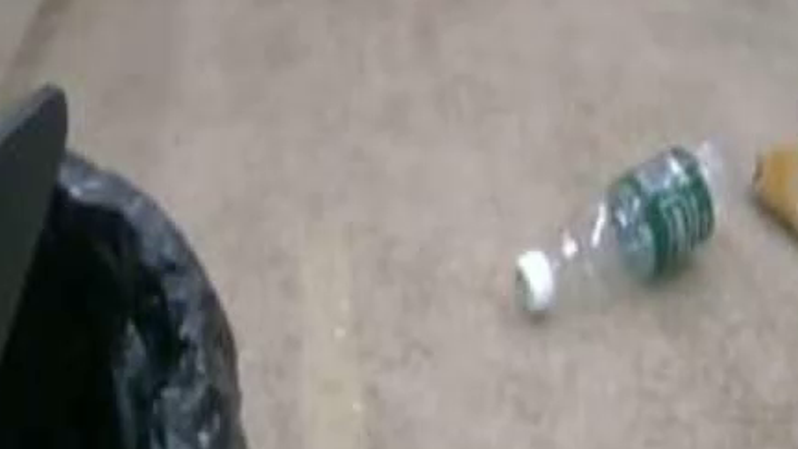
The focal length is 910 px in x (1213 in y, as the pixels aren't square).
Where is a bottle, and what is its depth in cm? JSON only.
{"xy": [658, 211], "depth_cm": 65.5}
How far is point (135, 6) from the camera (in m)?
1.132
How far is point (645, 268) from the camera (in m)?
0.668
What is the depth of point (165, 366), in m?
0.282
